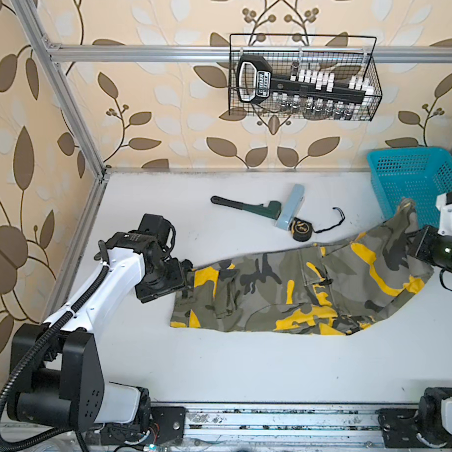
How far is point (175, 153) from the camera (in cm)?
121.4
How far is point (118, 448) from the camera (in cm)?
73.1
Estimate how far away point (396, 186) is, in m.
1.19
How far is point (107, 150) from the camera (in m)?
1.21
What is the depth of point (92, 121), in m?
1.12
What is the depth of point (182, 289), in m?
0.78
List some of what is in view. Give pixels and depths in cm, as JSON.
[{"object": "black socket set holder", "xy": [256, 82], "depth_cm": 86.6}, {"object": "small black tape measure", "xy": [301, 230], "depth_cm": 103.9}]
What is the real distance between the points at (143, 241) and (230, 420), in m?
0.44
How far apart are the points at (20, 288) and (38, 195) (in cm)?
23.6
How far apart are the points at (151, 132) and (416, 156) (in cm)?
84.3
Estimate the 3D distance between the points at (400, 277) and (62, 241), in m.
0.91
